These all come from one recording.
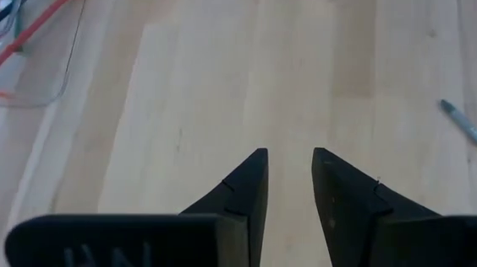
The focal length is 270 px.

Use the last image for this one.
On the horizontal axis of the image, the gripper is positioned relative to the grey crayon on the left.
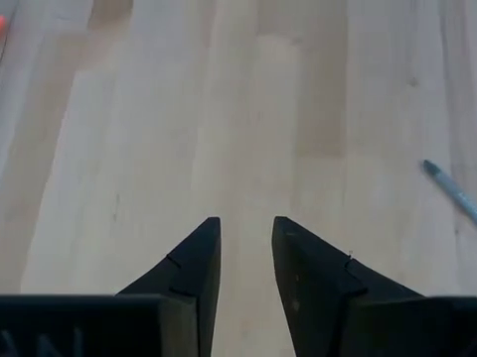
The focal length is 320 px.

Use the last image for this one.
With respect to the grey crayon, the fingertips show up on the left side of the frame.
